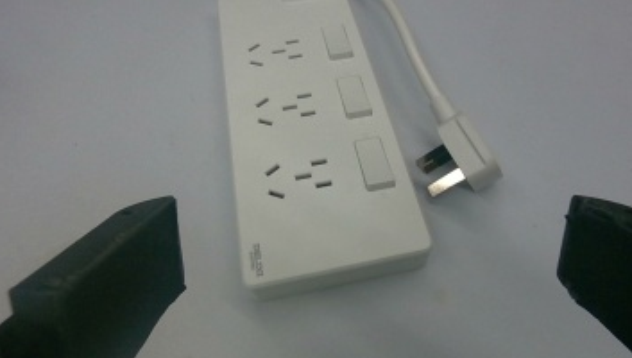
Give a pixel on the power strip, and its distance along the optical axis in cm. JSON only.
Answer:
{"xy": [312, 140], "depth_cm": 20.1}

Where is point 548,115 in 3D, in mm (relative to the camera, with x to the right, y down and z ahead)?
(142, -39, 231)

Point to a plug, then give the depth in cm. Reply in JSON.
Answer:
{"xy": [462, 160], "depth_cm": 18.4}

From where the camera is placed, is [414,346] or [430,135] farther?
[430,135]

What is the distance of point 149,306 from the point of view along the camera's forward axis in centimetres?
8.0

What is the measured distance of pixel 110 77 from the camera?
10.57 inches

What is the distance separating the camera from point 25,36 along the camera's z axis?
0.963ft

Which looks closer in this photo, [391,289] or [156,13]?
[391,289]

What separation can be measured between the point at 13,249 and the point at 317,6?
223 mm

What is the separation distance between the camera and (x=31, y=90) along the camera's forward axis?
26.7cm

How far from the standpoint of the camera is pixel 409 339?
175 millimetres

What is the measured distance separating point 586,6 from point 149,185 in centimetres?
32.3

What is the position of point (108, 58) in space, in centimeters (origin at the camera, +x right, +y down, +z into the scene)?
(-14.5, -8.4, 27.8)

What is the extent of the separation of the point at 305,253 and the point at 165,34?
0.206 m

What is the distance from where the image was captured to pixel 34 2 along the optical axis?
314mm

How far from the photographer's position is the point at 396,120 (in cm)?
23.6

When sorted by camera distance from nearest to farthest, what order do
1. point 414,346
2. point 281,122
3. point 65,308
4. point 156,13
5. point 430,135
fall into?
point 65,308, point 414,346, point 281,122, point 430,135, point 156,13

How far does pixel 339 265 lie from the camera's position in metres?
0.169

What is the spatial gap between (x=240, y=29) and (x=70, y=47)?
5.28 inches
